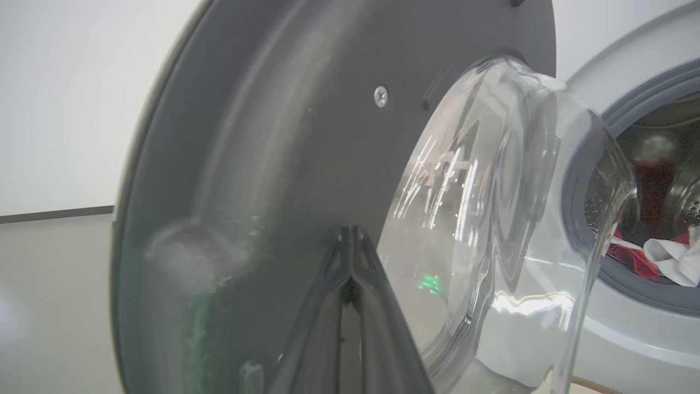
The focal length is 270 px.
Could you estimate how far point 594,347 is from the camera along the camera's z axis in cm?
40.4

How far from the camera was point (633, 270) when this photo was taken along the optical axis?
384 mm

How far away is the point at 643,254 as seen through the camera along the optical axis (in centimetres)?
38.6

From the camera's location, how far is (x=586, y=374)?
0.422m

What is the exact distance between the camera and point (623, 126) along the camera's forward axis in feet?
1.035

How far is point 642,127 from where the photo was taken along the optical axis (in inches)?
12.18
